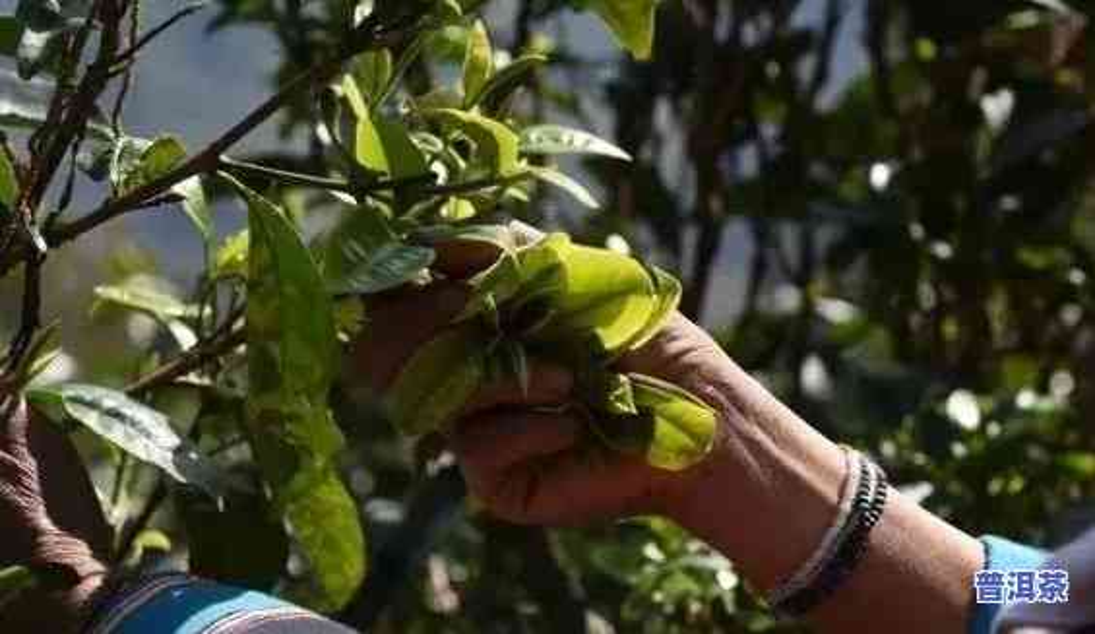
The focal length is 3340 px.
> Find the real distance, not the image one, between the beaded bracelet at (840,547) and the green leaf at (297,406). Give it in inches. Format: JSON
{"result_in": 10}
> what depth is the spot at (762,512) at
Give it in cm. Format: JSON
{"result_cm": 124}
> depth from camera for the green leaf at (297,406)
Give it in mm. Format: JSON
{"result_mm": 1094}
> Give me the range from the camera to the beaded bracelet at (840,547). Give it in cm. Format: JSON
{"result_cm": 125}
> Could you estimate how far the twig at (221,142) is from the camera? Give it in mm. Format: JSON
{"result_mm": 1072}
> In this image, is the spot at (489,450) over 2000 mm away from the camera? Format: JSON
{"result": false}
